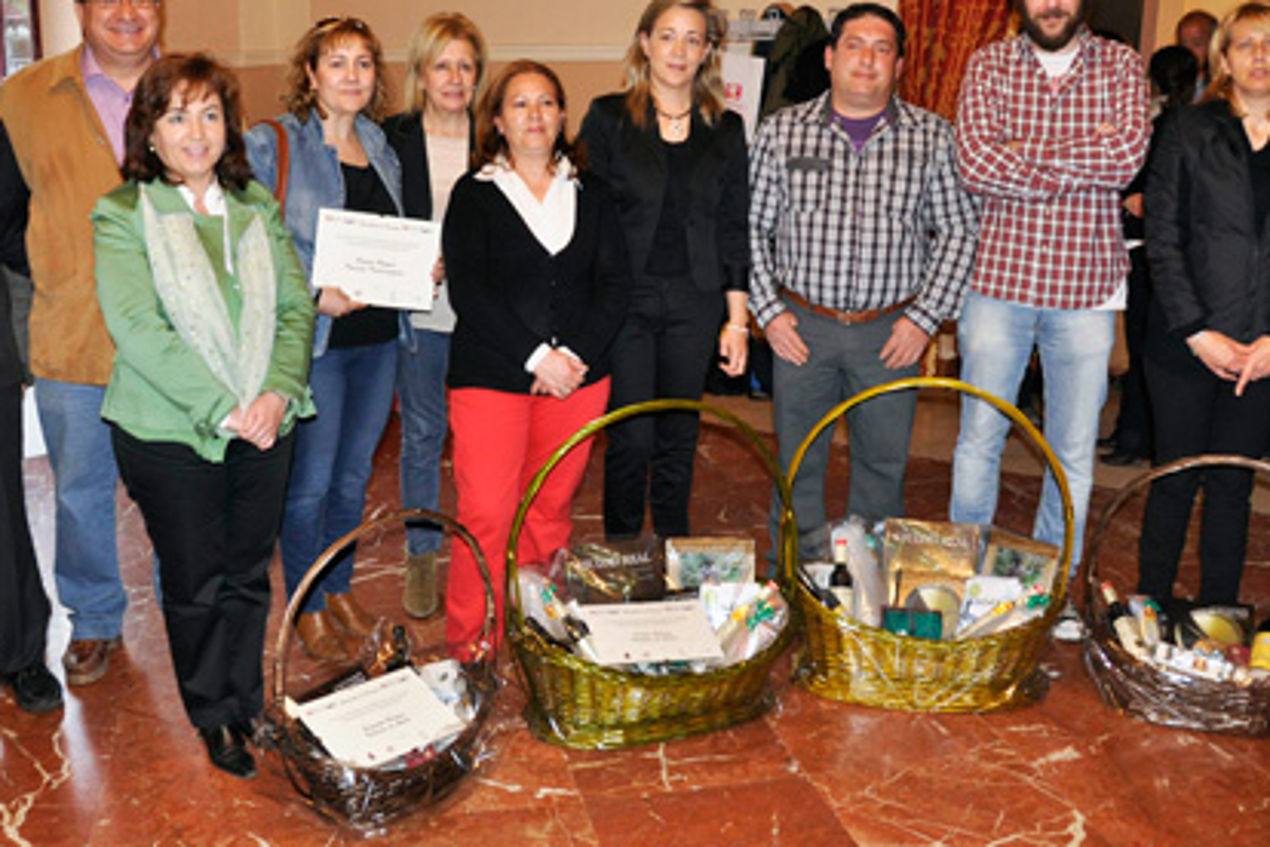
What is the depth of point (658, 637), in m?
2.469
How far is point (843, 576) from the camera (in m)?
2.744
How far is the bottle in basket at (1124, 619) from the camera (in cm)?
266.6
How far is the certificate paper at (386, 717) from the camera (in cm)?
225.4
